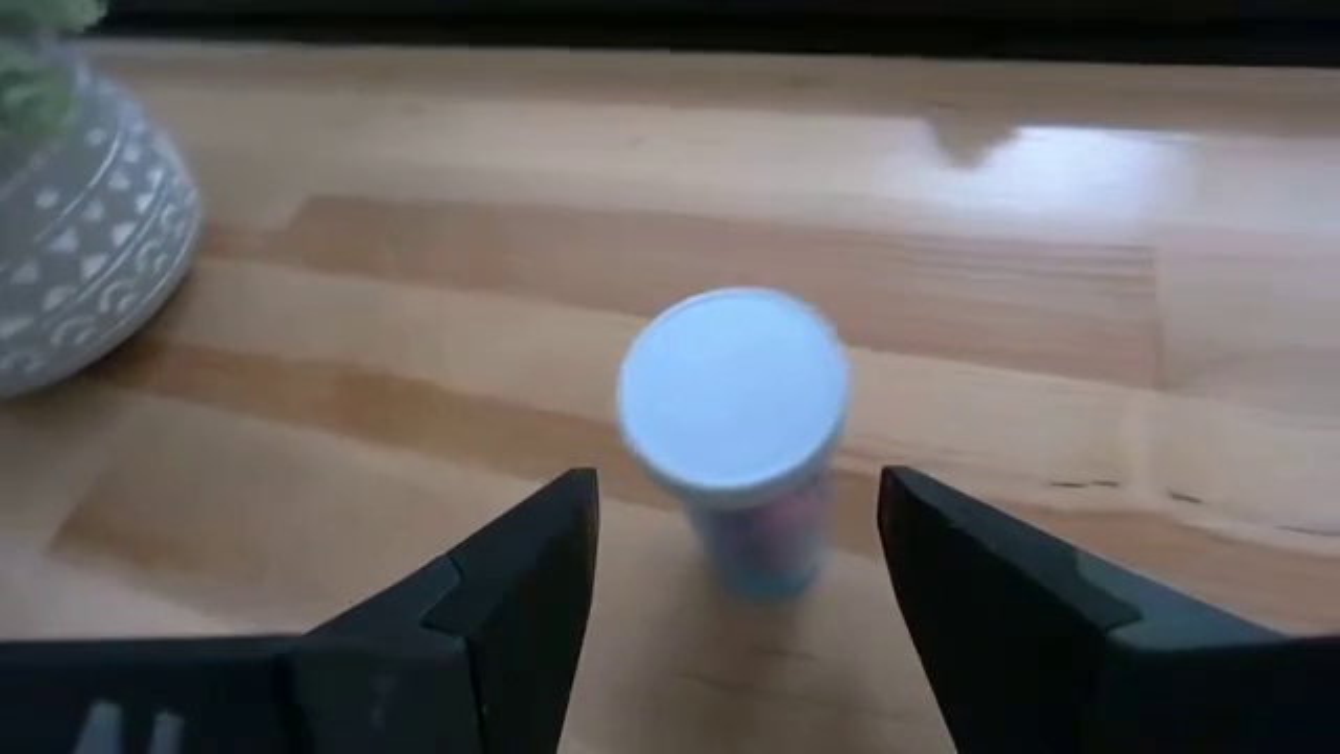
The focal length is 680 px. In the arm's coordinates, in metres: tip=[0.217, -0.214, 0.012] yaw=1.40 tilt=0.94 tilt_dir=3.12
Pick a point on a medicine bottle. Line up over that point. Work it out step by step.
Medicine bottle: pixel (733, 428)
Spot straight below the gripper: (748, 490)
Offset right in the picture ≈ 0.002 m
Offset up in the picture ≈ -0.007 m (measured parallel to the ground, though from here the point appears above the landing spot)
Picture right, in the arm's axes = (cos(yaw), sin(yaw)) = (cos(1.40), sin(1.40)) = (0.170, 0.985)
Picture up, in the arm's axes = (-sin(yaw), cos(yaw)) = (-0.985, 0.170)
Move = offset right × picture right + offset up × picture up = 0.002 × (0.170, 0.985) + (-0.007) × (-0.985, 0.170) = (0.007, 0.001) m
Target = tip + move = (0.217, -0.214) + (0.007, 0.001) = (0.224, -0.213) m
Length of the move = √(0.007² + 0.001²) = 0.007 m
Already lined up (within 0.02 m)? 0.007 < 0.02, so yes
